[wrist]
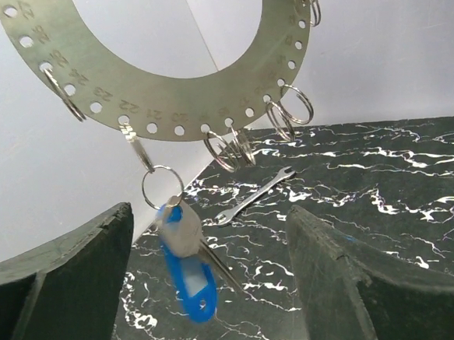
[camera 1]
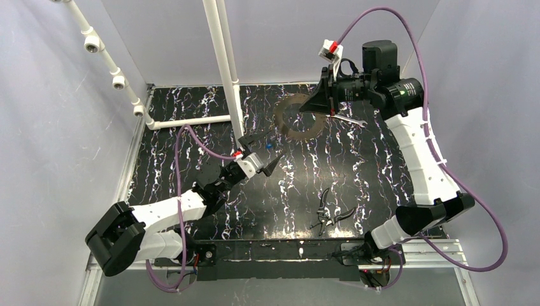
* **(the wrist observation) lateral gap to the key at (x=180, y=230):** left by 1.2 centimeters
